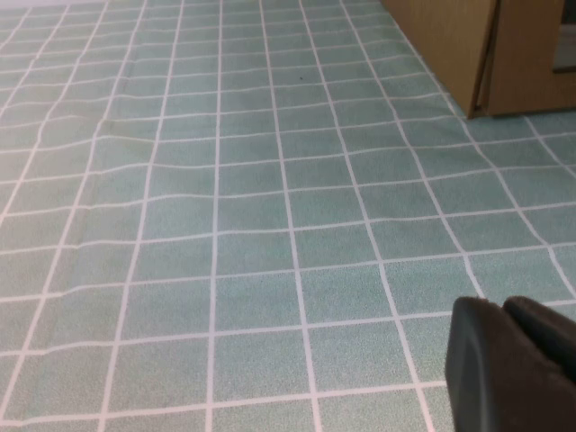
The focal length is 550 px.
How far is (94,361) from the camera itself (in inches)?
11.03

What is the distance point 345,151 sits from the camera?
420mm

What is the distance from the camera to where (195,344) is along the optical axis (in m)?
0.285

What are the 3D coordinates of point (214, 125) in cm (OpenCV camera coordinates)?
(-5.9, -8.1, 46.2)

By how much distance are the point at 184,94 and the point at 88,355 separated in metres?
0.296

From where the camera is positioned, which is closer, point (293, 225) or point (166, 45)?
point (293, 225)

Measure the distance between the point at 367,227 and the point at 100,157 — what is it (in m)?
0.222

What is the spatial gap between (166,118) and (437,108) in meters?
0.232

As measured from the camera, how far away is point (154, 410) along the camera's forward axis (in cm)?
25.6

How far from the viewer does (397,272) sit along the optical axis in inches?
12.44

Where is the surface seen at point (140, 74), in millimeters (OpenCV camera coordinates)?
(-143, -148, 551)

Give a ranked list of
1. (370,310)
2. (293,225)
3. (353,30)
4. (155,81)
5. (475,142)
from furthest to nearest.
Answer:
(353,30)
(155,81)
(475,142)
(293,225)
(370,310)

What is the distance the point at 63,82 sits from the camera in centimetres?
54.7

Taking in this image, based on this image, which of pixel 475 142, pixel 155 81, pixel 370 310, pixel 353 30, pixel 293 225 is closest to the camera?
pixel 370 310

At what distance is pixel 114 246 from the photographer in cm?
34.9

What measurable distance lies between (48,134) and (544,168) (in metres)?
0.391

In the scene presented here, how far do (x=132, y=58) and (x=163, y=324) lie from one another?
379mm

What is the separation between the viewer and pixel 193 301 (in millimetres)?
307

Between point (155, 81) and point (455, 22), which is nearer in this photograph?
point (455, 22)

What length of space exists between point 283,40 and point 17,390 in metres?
0.451

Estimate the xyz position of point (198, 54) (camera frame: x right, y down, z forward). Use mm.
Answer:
(-91, -177, 582)

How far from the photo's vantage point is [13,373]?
278mm

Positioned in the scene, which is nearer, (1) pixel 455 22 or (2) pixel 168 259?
(2) pixel 168 259
